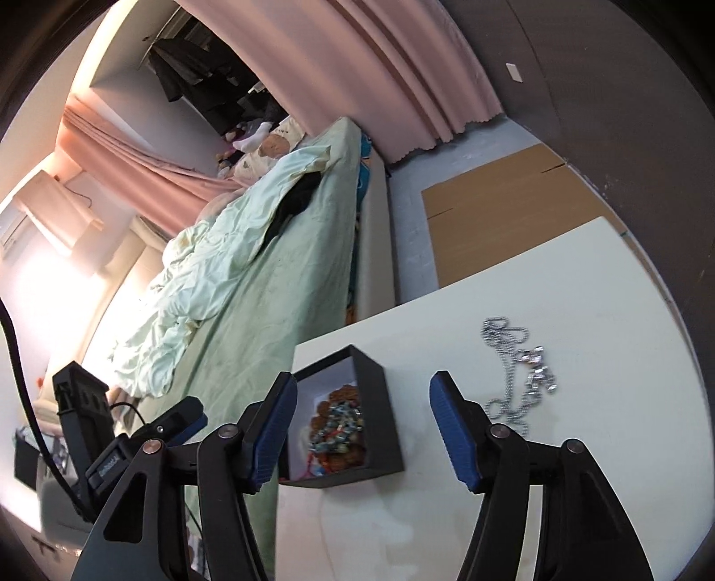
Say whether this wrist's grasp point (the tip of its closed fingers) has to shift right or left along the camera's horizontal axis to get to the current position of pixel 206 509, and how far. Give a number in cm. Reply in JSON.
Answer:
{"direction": "left", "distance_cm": 3.8}

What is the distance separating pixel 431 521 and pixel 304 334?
0.334m

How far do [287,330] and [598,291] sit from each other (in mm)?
431

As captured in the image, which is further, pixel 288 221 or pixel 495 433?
pixel 288 221

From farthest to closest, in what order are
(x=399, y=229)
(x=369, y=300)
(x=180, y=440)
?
(x=399, y=229) → (x=369, y=300) → (x=180, y=440)

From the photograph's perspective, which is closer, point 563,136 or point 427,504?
point 427,504

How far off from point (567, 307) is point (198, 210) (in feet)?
7.461

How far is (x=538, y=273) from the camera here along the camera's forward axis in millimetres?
230

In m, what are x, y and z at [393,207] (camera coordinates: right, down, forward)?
(0.162, -0.496, 1.305)

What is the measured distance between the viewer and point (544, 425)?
0.534ft

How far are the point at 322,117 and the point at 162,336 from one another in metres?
1.372

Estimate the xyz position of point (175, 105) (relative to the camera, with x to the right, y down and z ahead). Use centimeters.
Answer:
(-168.6, -183.3, 155.2)

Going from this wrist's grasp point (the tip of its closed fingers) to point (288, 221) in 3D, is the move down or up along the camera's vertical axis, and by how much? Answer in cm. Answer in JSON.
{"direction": "up", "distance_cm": 27.9}

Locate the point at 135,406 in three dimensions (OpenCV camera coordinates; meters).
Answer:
(-1.104, 0.482, 0.944)

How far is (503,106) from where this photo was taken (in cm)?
109.4

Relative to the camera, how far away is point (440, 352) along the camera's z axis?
259 mm

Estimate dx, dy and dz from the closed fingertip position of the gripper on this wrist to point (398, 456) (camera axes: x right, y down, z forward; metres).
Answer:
(0.031, 0.094, 0.085)

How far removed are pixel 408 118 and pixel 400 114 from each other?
4.8 centimetres

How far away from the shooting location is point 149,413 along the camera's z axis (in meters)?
0.748

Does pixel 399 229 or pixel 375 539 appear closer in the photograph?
pixel 375 539

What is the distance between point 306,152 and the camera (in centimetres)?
74.2

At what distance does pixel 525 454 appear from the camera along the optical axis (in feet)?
0.199

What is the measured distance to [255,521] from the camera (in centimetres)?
25.9

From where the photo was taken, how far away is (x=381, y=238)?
2.961ft

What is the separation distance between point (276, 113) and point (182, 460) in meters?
1.920

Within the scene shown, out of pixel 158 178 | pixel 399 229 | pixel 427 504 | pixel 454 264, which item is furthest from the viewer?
pixel 158 178

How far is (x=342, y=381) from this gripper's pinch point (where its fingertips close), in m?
0.173
